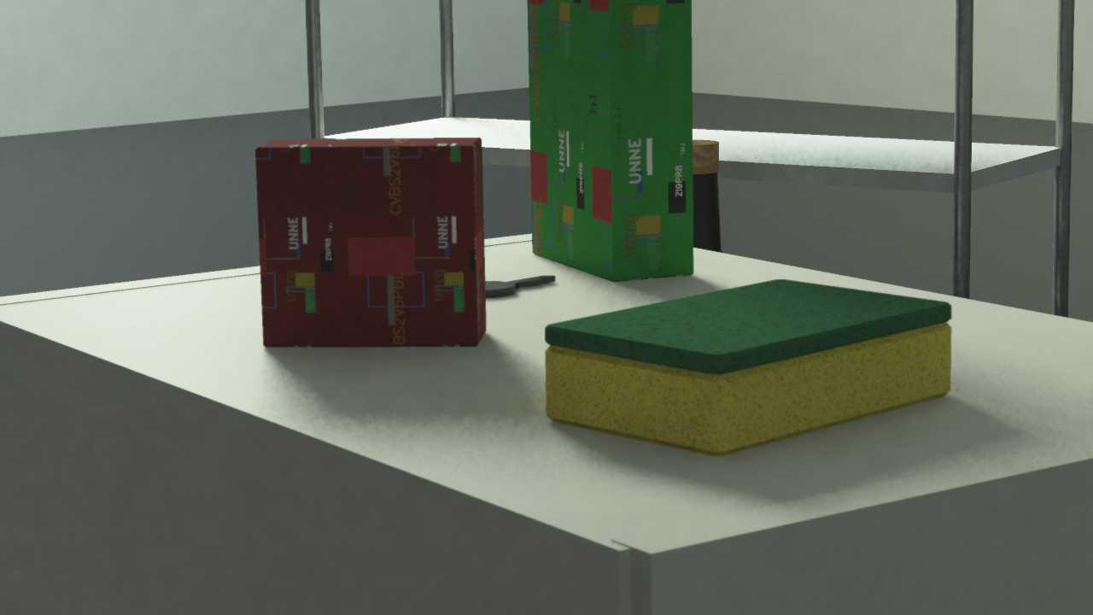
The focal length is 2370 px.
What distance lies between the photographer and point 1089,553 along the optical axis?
68.7 cm

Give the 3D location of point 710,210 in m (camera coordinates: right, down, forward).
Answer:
(0.096, -0.057, 1.393)

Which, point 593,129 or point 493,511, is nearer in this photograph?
point 493,511

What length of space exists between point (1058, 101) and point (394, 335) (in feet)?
2.477

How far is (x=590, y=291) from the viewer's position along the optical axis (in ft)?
3.198

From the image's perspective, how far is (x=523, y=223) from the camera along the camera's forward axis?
3.195 metres

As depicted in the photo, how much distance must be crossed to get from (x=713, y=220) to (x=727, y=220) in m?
1.794

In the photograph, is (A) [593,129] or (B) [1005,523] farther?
(A) [593,129]

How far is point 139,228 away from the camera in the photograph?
126.57 inches

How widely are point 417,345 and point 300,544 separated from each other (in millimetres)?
139

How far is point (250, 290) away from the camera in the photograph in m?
0.992

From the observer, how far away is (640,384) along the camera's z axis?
70.9 centimetres

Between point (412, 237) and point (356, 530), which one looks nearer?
point (356, 530)

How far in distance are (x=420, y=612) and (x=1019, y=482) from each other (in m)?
0.175

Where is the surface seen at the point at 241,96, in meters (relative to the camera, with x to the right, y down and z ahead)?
(-0.615, -0.425, 4.779)

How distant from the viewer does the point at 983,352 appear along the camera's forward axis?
0.837m

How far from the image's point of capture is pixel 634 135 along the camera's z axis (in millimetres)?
988

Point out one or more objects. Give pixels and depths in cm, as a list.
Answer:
- box [371,242]: 85.9 cm
- key [512,285]: 97.2 cm
